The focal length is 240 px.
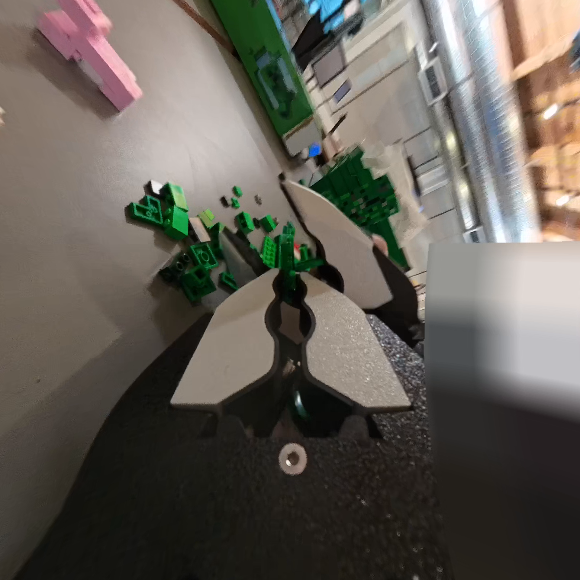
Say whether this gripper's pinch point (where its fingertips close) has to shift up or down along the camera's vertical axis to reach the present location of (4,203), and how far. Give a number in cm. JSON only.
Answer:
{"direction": "up", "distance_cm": 1.9}

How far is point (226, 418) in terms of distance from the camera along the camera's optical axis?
0.195 ft

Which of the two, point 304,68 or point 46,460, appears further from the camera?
point 304,68

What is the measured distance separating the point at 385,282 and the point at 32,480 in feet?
0.51

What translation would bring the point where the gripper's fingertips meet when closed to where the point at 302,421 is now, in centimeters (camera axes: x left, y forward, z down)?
(-0.9, 3.1, 10.3)

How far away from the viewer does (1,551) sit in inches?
2.22

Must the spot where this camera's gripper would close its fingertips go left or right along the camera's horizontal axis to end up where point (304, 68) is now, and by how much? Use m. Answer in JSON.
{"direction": "right", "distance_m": 0.104}

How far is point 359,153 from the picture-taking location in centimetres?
47.9

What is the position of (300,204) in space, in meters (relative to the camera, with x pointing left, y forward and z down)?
(-0.005, 0.116, -0.041)

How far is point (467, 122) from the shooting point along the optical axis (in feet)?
14.11

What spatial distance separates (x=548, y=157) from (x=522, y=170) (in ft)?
1.05

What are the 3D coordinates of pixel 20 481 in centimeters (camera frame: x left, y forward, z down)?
(6.9, 6.2, 4.9)

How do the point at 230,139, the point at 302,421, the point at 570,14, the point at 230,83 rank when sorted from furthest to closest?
the point at 570,14, the point at 230,83, the point at 230,139, the point at 302,421

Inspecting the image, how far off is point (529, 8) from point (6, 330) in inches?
229.09

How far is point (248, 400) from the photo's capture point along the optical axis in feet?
0.22

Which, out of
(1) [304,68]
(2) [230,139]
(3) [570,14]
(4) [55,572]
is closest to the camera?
(4) [55,572]

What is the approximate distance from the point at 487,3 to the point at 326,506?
17.938ft

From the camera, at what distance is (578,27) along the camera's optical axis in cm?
268.4

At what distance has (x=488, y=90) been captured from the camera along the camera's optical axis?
140.13 inches

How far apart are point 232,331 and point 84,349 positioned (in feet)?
0.17

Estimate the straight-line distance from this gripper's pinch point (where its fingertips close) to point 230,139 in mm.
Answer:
202

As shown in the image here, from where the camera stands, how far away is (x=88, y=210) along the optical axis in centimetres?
10.2

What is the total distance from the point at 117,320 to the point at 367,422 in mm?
97

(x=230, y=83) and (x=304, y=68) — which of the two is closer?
(x=230, y=83)

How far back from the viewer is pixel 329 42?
1.47 metres

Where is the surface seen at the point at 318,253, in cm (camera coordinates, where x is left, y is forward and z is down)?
(-1.6, 13.4, -2.0)

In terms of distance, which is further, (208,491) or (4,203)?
(4,203)
